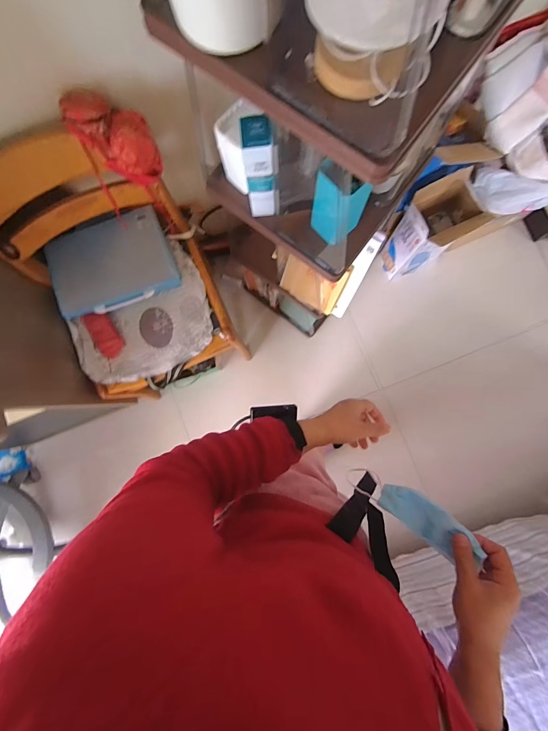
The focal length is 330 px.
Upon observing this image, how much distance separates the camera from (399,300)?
4.904 feet

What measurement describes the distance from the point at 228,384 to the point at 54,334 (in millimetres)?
696

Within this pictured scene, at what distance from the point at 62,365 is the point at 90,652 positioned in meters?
0.94

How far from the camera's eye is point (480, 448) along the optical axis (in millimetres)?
1708

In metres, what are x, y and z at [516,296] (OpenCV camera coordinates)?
(1.077, -0.304, 1.495)

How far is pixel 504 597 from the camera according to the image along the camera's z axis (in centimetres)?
36.4

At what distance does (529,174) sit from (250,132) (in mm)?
897

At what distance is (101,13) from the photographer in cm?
63.7

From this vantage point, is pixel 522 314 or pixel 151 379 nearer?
pixel 151 379

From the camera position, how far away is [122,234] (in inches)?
38.21

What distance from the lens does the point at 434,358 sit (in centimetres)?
173.5

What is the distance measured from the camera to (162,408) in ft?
4.58

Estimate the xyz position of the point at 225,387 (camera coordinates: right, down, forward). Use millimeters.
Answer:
(-212, 97, 1449)

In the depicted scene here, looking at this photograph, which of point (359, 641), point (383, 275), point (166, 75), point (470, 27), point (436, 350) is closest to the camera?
point (359, 641)

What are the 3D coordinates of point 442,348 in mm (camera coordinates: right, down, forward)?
(853, -86, 1701)

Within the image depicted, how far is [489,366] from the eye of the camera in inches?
64.61

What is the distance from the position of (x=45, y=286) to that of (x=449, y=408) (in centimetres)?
182.1

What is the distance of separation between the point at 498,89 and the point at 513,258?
72.7 centimetres

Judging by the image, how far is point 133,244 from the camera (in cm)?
98.5

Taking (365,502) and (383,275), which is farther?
(383,275)

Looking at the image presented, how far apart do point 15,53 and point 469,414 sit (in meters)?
2.06

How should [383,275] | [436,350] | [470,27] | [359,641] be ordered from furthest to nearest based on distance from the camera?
[436,350]
[383,275]
[470,27]
[359,641]

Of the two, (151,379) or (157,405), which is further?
(157,405)
